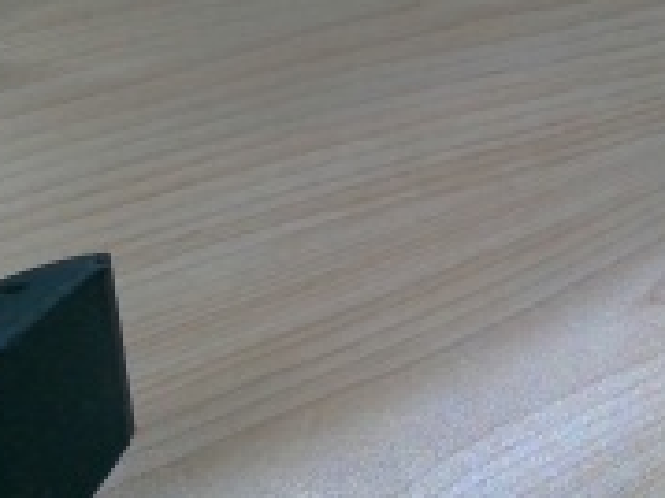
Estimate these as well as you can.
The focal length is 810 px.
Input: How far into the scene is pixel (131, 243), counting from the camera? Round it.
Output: 15 centimetres from the camera.
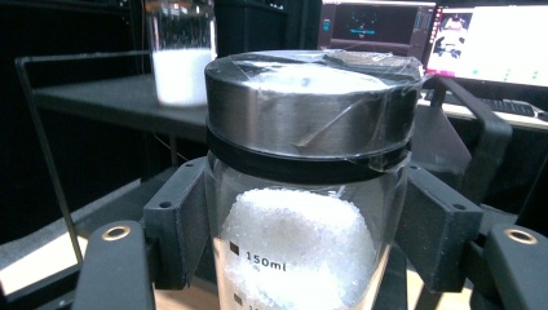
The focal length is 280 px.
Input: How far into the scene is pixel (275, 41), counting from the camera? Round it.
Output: 204 centimetres from the camera.
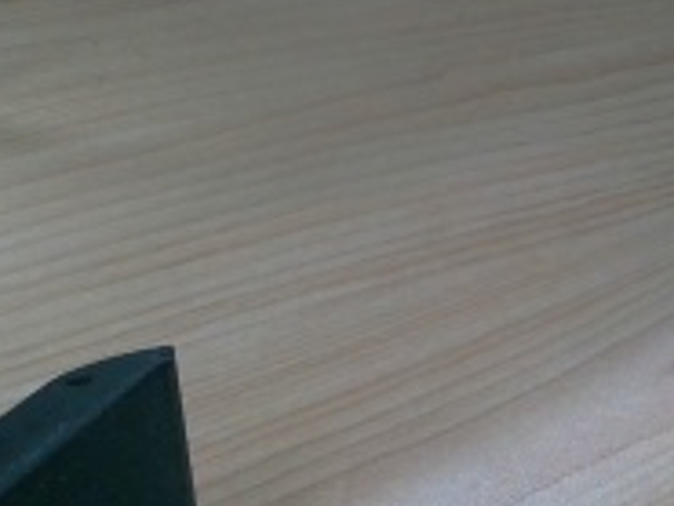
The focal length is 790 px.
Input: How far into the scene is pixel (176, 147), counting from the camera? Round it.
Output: 18 centimetres from the camera.
